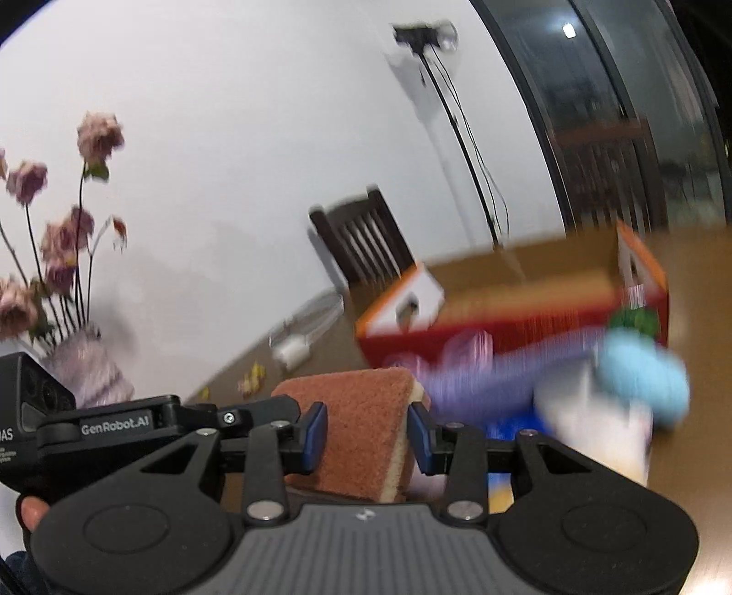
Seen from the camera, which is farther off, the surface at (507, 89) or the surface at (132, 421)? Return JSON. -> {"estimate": "surface at (507, 89)"}
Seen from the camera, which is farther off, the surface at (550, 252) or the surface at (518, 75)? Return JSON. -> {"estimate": "surface at (518, 75)"}
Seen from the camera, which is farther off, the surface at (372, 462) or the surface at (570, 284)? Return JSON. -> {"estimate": "surface at (570, 284)"}
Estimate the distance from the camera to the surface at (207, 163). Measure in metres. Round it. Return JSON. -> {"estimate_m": 0.70}
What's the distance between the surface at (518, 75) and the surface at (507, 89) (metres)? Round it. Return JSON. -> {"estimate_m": 0.12}
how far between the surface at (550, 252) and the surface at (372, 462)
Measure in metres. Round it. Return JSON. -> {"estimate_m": 0.43}
